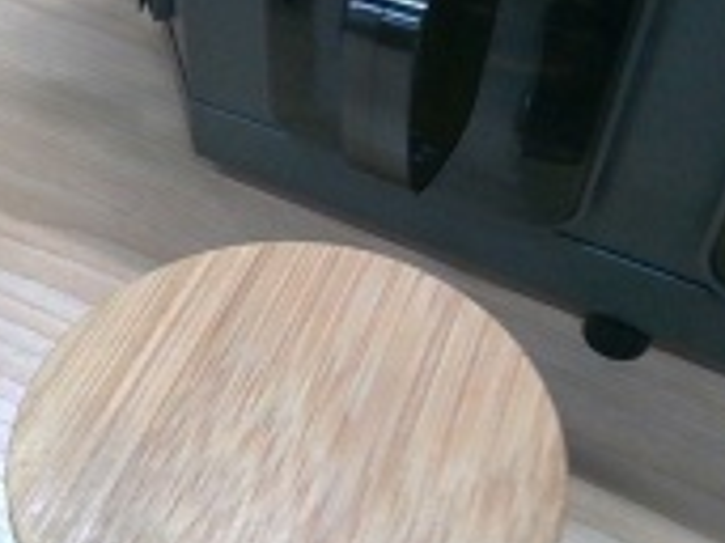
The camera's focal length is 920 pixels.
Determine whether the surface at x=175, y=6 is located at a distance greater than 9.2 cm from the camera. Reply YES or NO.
YES
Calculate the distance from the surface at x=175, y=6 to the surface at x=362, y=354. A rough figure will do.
About 15 cm
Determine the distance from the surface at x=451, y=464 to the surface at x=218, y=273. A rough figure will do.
About 4 cm
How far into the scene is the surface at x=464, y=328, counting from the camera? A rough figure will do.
About 12 cm
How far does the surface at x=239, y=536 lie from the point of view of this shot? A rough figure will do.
About 10 cm
